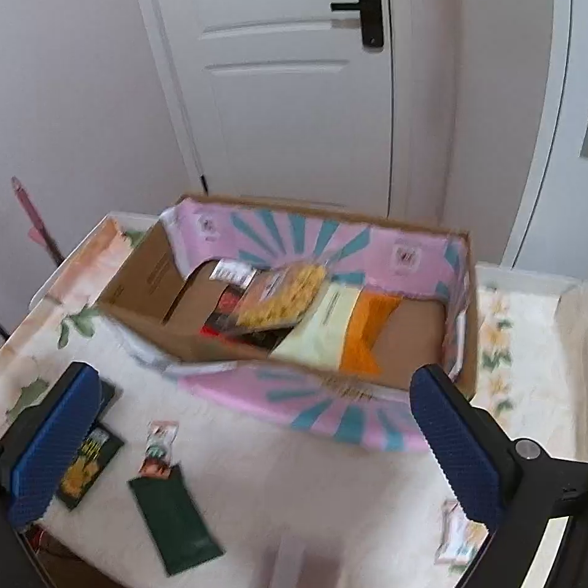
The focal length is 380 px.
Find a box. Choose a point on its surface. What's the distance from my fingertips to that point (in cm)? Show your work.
Where the fingertips would meet: pixel (255, 365), depth ≈ 12.9 cm
Box: pixel (161, 296), depth ≈ 39.8 cm
Ahead = object depth - fingertip depth = 39.8 - 12.9 = 26.9 cm
Right of the fingertips ≈ -10.0 cm
Down from the fingertips ≈ 0.0 cm
Distance = √(ahead² + right² + down²) = √(26.9² + (-10.0)² + 0.0²) = 28.7 cm
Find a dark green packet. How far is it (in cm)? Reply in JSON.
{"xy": [185, 545], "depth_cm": 23.8}
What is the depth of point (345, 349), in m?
0.306
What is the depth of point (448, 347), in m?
0.295
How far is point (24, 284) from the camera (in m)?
0.905
